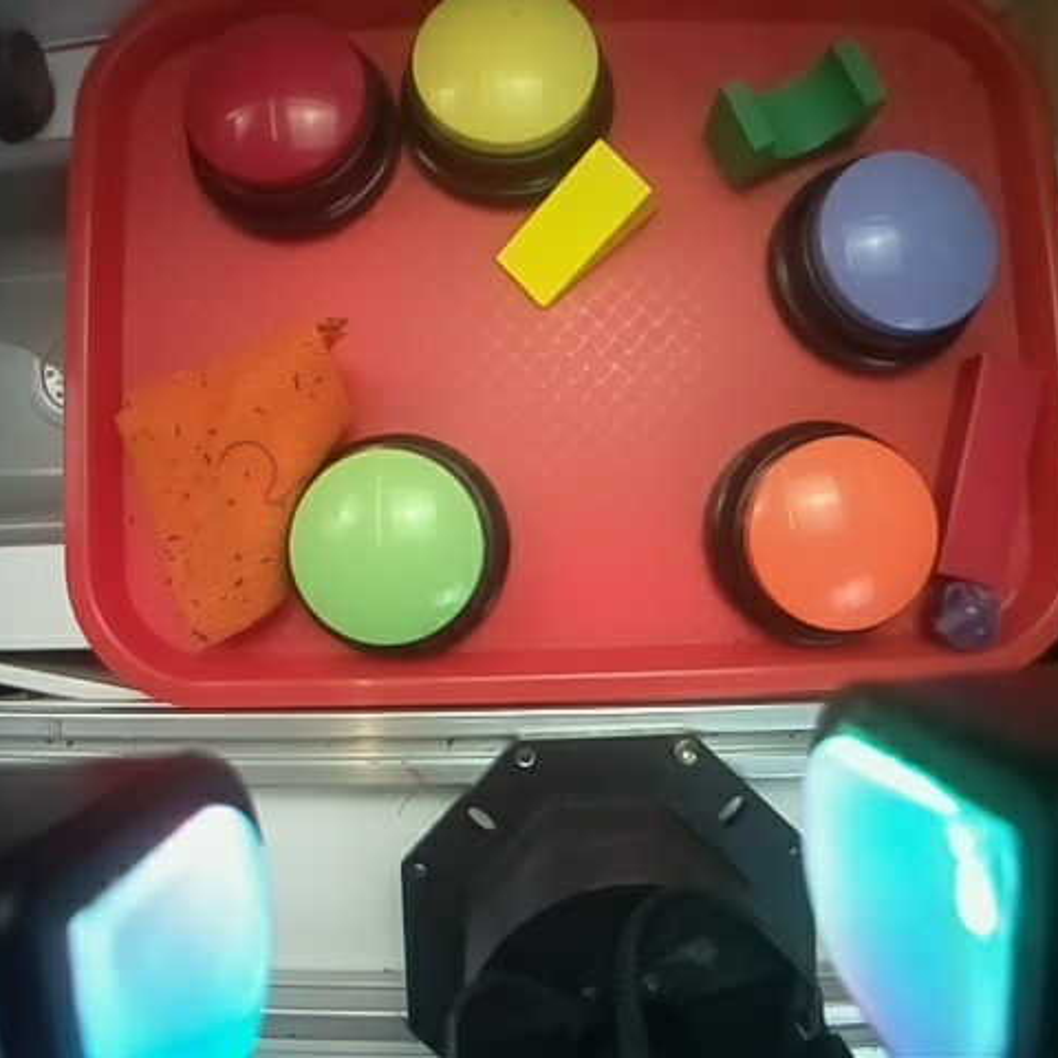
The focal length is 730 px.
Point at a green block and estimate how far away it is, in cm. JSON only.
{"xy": [757, 133], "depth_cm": 26.9}
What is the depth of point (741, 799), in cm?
27.1
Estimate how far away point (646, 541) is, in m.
0.294
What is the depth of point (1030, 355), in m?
0.293
